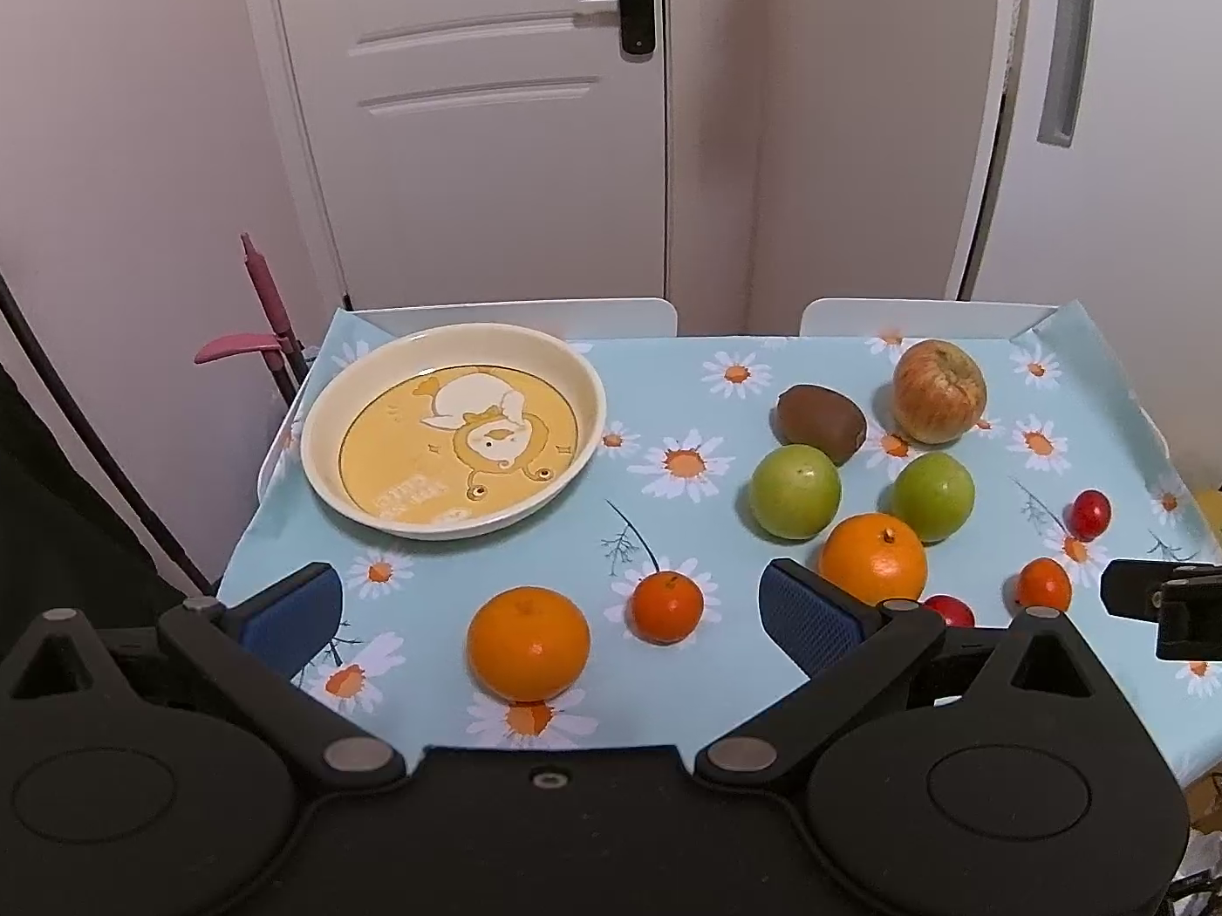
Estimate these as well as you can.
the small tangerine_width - 0.038 metres.
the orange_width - 0.057 metres.
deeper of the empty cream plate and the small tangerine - The empty cream plate.
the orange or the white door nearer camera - The orange.
